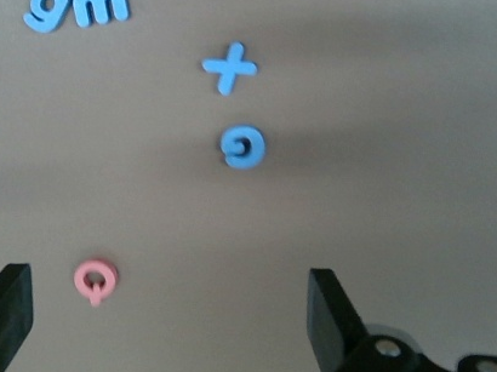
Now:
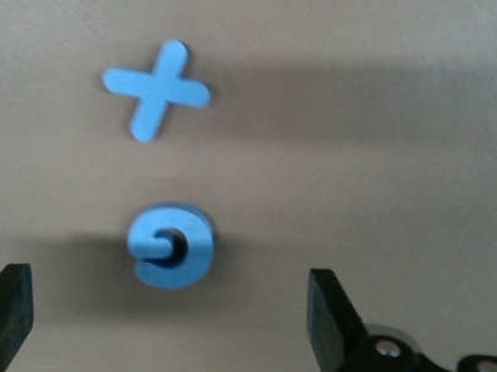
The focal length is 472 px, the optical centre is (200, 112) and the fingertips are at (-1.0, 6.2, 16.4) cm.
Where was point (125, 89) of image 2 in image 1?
[213, 69]
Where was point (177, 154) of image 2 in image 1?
[242, 99]
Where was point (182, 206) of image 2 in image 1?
[247, 125]
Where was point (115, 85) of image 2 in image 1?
[208, 67]
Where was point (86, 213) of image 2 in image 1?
[197, 134]
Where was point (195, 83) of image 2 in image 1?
[249, 62]
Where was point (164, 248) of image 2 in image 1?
[239, 147]
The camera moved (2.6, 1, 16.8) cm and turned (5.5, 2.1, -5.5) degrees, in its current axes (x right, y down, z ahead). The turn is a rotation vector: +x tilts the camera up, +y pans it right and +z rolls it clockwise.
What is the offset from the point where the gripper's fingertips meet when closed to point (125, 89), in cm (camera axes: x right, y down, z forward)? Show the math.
Same point in image 1: (213, 69)
Lens distortion: small
Without the rotation = (213, 69) rotated by (-5.5, -2.1, 5.5) degrees = (198, 115)
Disparity in x = 198 - 125 = 73 px
Pixels from centre = 198 - 200 = -2 px
Depth = (focal length × move right - pixels from centre × move ahead) / disparity = (472 × 2.6 - (-2) × 16.8) / 73 = (1227.2 - (-33.6)) / 73 = 1260.8 / 73 = 17.3 cm
Right of the camera = (x - centre x) × depth / focal length = (125 - 200) × 17.3 / 472 = -2.7 cm
Down from the camera = (y - centre y) × depth / focal length = (89 - 112) × 17.3 / 472 = -0.8 cm
Offset = (right, down, depth) - fingertips = (-2.7, -0.8, 17.3) - (-1.0, 6.2, 16.4) = (-1.7, -7.0, 0.9) cm
Between the fingers? no
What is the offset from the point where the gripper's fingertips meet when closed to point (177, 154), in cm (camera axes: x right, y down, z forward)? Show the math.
Same point in image 1: (242, 99)
Lens distortion: small
Without the rotation = (242, 99) rotated by (-5.5, -2.1, 5.5) degrees = (224, 148)
Disparity in x = 224 - 177 = 47 px
Pixels from centre = 224 - 200 = 24 px
Depth = (focal length × move right - pixels from centre × move ahead) / disparity = (472 × 2.6 - 24 × 16.8) / 47 = (1227.2 - 403.2) / 47 = 824 / 47 = 17.5 cm
Right of the camera = (x - centre x) × depth / focal length = (177 - 200) × 17.5 / 472 = -0.9 cm
Down from the camera = (y - centre y) × depth / focal length = (154 - 112) × 17.5 / 472 = 1.6 cm
Offset = (right, down, depth) - fingertips = (-0.9, 1.6, 17.5) - (-1.0, 6.2, 16.4) = (0.1, -4.6, 1.1) cm
Between the fingers? no
